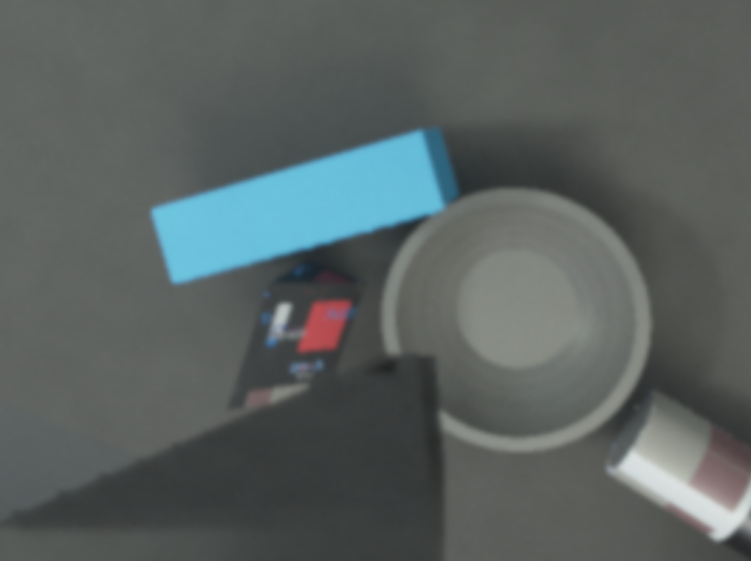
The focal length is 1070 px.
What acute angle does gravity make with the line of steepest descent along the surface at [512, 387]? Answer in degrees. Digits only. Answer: 53
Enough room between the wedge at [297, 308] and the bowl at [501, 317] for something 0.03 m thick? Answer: no
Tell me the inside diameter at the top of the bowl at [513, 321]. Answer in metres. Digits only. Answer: 0.08
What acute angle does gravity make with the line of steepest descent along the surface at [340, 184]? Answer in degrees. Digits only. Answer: 90
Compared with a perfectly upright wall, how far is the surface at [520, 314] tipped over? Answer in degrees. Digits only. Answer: 90
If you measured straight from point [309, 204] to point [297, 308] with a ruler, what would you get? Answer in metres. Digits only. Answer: 0.04
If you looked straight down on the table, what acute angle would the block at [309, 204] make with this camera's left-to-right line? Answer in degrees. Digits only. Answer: 16
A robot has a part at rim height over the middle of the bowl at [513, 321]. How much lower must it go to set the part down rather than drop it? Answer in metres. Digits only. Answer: 0.02
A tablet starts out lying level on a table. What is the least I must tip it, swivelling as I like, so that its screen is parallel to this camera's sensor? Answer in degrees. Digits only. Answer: 14
